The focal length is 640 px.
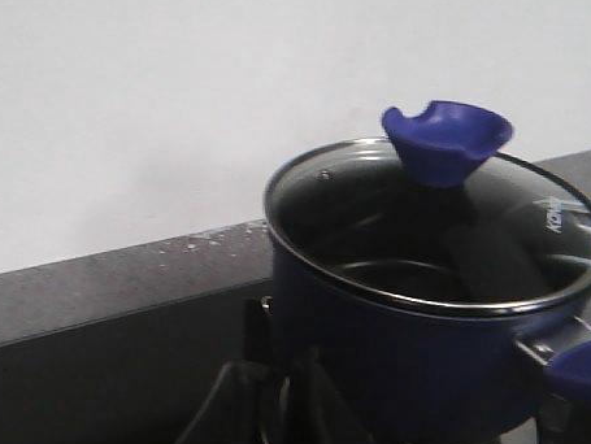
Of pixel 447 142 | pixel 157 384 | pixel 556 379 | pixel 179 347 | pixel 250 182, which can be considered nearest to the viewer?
pixel 556 379

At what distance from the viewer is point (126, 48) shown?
478mm

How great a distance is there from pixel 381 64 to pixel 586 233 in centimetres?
32.5

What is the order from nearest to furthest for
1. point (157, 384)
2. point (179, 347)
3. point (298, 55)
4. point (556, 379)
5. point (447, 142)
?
point (556, 379) < point (447, 142) < point (157, 384) < point (179, 347) < point (298, 55)

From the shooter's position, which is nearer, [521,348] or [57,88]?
[521,348]

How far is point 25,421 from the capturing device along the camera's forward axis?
38.7 cm

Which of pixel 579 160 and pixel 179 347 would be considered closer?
pixel 179 347

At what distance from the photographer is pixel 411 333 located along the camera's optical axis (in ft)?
0.87

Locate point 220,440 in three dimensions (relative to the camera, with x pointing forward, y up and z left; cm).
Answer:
(8.4, -2.9, 1.0)

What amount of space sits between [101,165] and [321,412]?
45.2 cm

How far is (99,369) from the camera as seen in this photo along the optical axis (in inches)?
16.79

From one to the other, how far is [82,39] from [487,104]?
0.41 m

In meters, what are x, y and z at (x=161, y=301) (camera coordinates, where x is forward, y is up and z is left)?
(0.492, -0.062, 0.104)

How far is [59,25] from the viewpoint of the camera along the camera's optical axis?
1.475 feet

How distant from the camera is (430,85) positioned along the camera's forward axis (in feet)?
2.05

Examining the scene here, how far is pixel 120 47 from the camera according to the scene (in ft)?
1.56

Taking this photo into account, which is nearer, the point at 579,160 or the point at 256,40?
the point at 256,40

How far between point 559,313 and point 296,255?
0.366ft

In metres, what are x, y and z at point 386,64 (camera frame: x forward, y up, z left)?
(0.591, 0.144, -0.083)

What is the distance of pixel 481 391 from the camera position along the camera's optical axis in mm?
284

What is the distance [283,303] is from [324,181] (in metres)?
0.07

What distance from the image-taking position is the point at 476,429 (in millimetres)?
299

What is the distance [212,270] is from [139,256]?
0.07m
